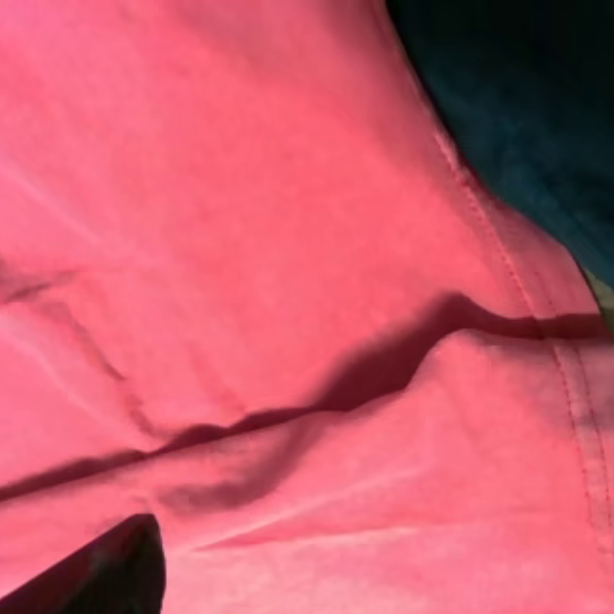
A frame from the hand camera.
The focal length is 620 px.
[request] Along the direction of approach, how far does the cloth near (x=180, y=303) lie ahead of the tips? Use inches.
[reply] 4.7 in
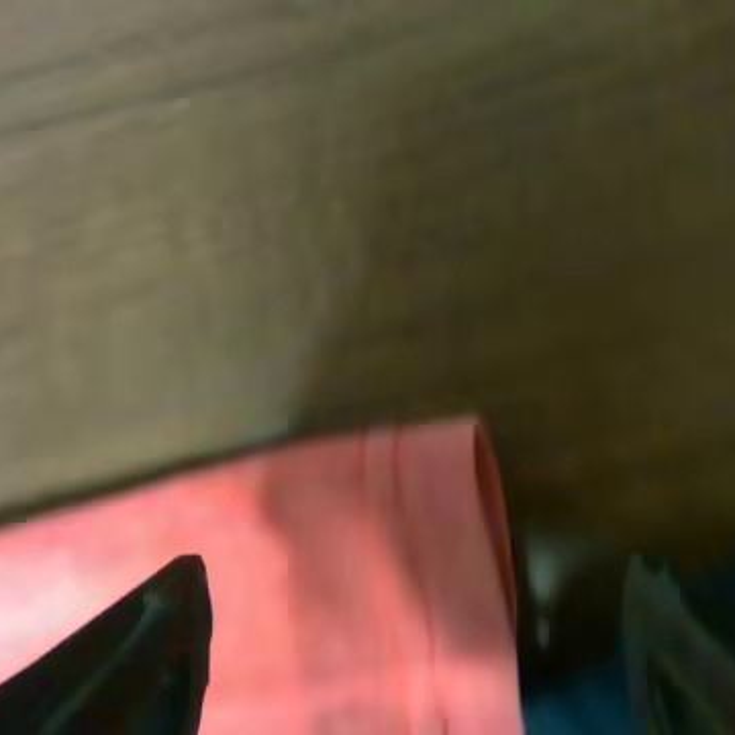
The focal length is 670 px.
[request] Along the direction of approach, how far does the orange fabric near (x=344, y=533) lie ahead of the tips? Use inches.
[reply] 0.7 in
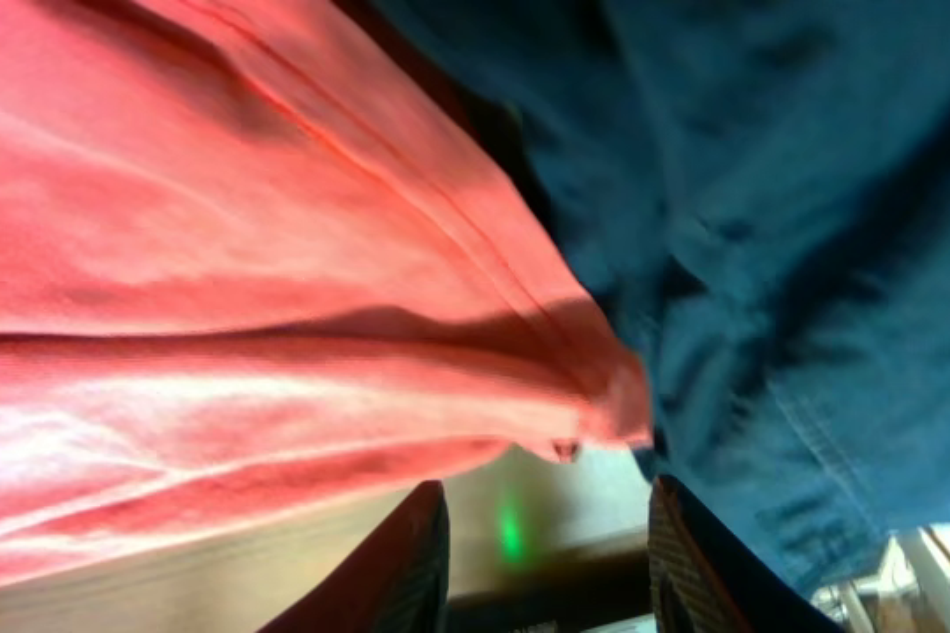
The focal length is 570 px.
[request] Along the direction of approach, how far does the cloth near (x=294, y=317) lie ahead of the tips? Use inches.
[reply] 2.2 in
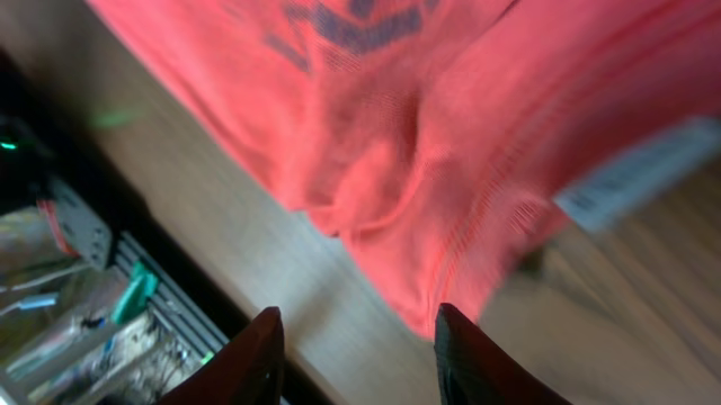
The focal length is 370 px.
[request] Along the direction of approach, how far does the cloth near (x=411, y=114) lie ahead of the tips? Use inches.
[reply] 3.2 in
